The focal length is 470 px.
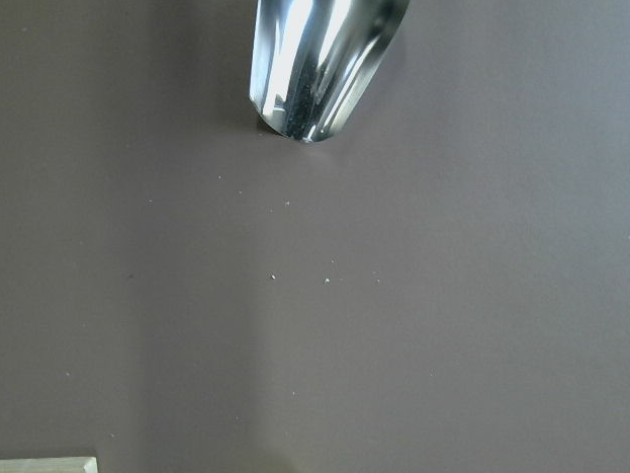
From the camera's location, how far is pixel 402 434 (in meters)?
0.346

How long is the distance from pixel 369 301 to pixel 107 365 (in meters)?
0.202

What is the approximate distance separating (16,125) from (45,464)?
254mm

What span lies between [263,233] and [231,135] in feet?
0.250

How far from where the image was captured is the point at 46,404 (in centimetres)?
35.3

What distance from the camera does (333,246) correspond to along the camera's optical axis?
34.5 cm

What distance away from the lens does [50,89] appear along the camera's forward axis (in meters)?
0.348

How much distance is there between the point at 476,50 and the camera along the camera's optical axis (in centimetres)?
33.9

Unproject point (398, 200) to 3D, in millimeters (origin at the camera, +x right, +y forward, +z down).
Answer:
(62, 343, -27)

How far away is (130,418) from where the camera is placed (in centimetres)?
35.2

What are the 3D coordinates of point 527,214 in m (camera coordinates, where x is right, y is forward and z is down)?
(0.155, 0.340, -0.016)

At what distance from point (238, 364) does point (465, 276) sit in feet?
0.592

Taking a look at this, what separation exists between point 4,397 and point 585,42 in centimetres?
50.5

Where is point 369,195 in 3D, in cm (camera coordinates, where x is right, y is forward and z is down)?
(4.0, 34.3, -3.0)

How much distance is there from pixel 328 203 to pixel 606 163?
20.4cm

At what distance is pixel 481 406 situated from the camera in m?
0.344

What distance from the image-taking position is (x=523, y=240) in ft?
1.118

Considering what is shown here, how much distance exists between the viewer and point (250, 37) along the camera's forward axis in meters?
0.344
